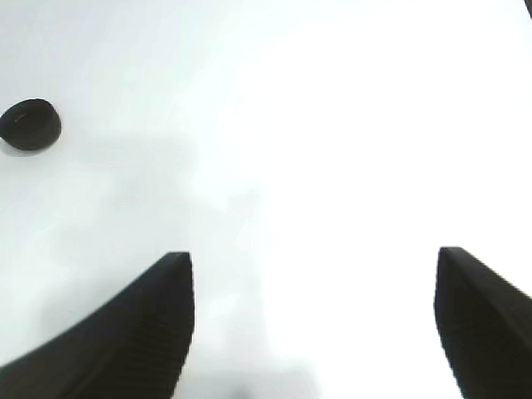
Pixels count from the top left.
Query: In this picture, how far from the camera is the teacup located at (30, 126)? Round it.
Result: 45 centimeters from the camera.
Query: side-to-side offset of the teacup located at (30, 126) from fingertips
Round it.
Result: Looks like 21 centimeters left.
